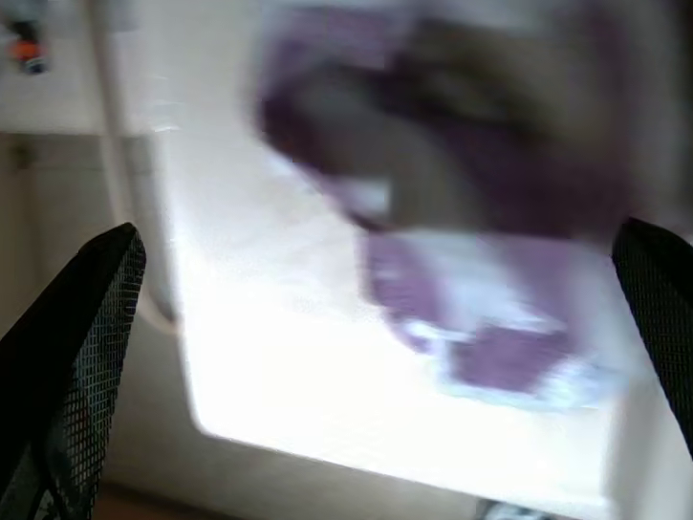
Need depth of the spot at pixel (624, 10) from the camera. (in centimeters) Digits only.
16.7
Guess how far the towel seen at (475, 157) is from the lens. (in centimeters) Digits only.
17.9
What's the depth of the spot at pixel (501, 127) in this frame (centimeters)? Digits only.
17.5
